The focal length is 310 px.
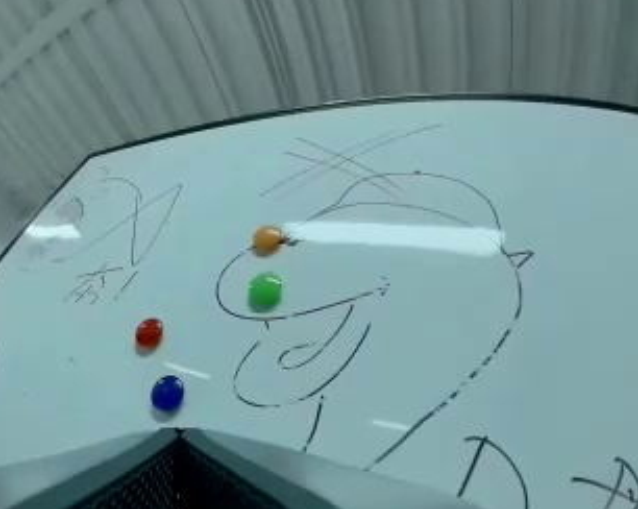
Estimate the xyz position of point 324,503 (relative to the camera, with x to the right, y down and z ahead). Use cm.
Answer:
(0.6, 5.8, 6.5)

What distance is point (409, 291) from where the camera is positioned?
0.870ft

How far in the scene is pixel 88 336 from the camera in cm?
27.3

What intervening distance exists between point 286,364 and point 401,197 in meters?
0.21

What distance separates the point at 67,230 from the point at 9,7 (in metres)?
2.01

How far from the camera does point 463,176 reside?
35.1 centimetres

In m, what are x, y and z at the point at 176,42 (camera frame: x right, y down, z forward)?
(-0.642, -1.125, 1.367)

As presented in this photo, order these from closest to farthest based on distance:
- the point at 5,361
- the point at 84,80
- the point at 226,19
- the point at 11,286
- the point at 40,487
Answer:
1. the point at 40,487
2. the point at 5,361
3. the point at 11,286
4. the point at 226,19
5. the point at 84,80

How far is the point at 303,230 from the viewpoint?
0.34 meters

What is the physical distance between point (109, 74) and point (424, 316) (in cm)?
205.1

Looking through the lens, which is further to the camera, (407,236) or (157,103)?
(157,103)

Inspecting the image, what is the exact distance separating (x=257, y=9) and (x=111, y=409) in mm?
1666

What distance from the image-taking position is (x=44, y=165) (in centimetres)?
188.1

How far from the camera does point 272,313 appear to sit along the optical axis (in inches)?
10.54

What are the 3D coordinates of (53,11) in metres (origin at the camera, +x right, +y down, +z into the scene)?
(-1.309, -1.454, 1.106)

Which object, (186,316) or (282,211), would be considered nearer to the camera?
(186,316)

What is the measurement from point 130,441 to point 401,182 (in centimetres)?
34.8

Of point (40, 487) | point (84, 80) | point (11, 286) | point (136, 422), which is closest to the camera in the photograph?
point (40, 487)

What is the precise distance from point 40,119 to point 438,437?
2.68 m

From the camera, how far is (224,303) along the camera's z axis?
0.927ft

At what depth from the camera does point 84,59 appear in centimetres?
134.9

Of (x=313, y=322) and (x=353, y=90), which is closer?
(x=313, y=322)

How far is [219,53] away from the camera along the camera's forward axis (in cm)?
142.6
